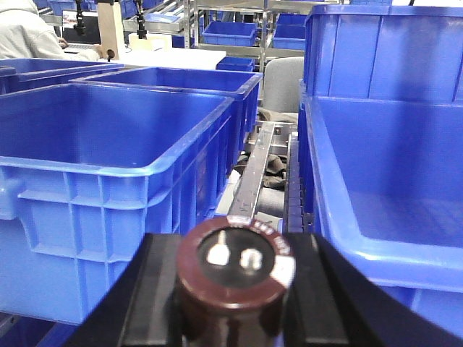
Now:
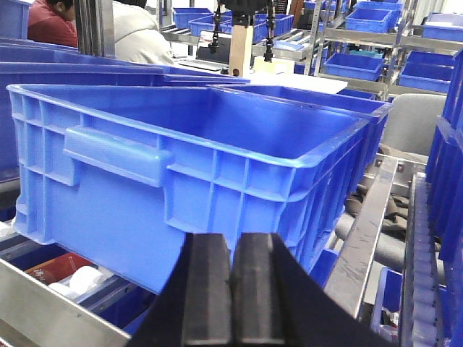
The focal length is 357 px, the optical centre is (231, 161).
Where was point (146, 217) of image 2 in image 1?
[10, 249]
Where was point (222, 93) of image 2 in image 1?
[88, 88]
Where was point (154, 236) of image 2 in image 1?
[23, 265]
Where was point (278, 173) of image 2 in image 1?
[133, 182]
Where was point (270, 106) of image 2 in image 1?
[141, 96]
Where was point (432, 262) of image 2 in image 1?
[302, 215]
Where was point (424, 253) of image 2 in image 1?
[296, 208]
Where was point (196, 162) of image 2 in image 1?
[48, 186]
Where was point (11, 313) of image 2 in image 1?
out of view
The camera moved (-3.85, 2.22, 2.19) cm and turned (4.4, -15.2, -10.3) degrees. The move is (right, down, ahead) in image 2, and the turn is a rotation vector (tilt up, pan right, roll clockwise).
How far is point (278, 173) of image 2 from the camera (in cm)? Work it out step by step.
Same point in image 1: (133, 182)
Lens distortion: small
Corrected for the turn = (133, 182) rotated by (-4.4, 15.2, 10.3) degrees = (225, 199)
Shift in x = 225 - 278 = -53 px
Pixels from centre = 225 - 231 = -6 px
Depth = (focal length * move right - pixels from centre * move ahead) / shift = (357 * (-3.85) - (-6) * 2.19) / (-53) = (-1374.45 - (-13.14)) / (-53) = -1361.31 / (-53) = 25.7 cm
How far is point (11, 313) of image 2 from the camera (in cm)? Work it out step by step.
Same point in image 1: out of view, so can't triangulate
Depth ~ 32.7 cm
